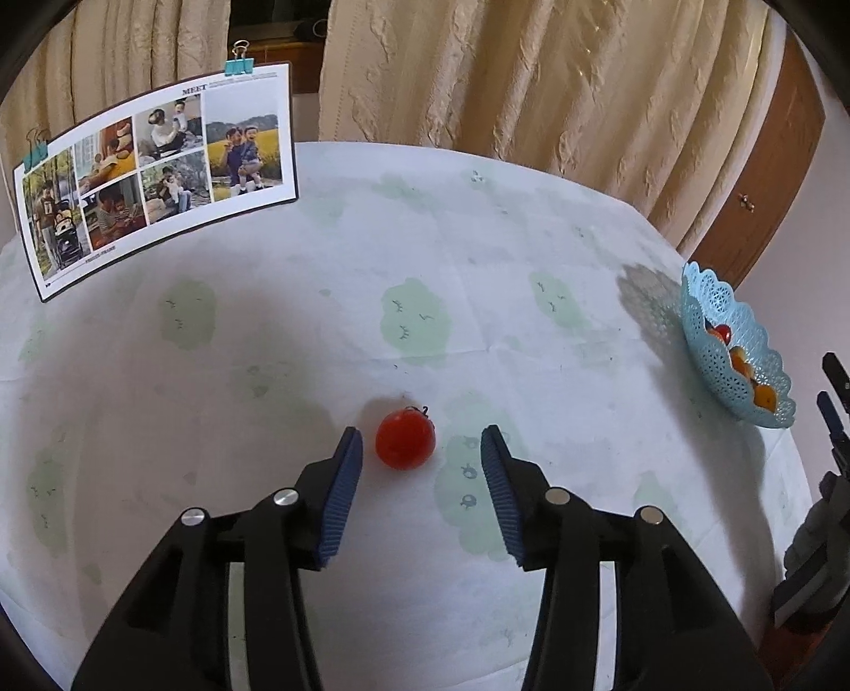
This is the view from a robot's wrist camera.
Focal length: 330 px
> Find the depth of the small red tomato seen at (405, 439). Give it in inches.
5.4 inches
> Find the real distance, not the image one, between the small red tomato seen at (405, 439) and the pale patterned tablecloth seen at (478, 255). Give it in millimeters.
181 millimeters
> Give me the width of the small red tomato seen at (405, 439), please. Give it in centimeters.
2.7 centimeters
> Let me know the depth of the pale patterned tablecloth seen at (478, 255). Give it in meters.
0.264 meters
